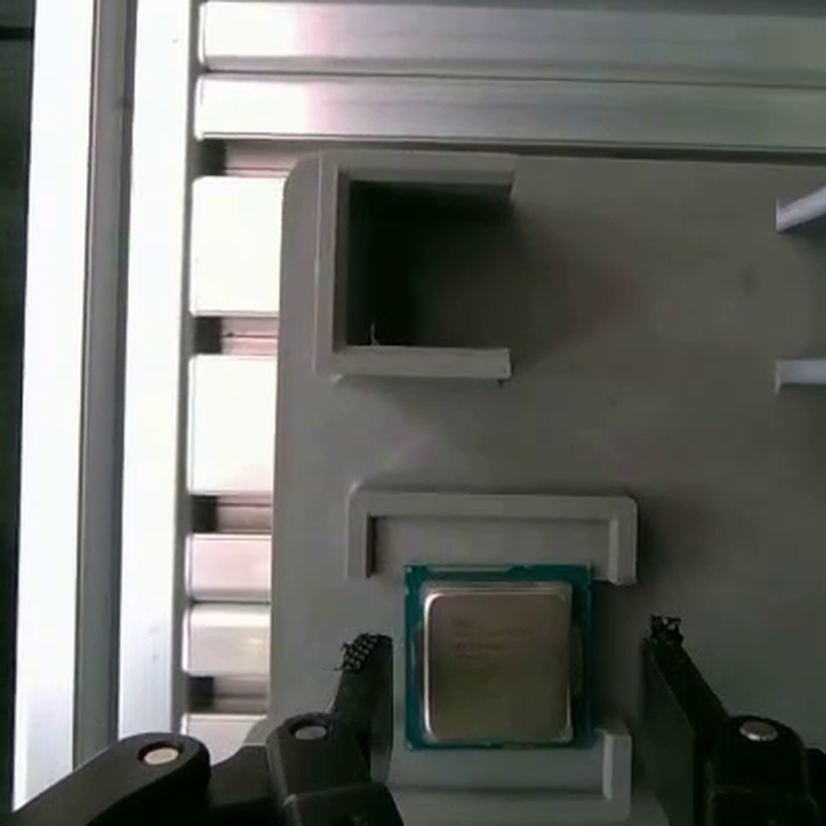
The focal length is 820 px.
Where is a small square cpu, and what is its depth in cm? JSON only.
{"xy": [495, 634], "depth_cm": 16.2}
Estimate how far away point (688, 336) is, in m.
0.18
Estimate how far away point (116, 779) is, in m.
0.10
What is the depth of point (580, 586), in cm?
16.5
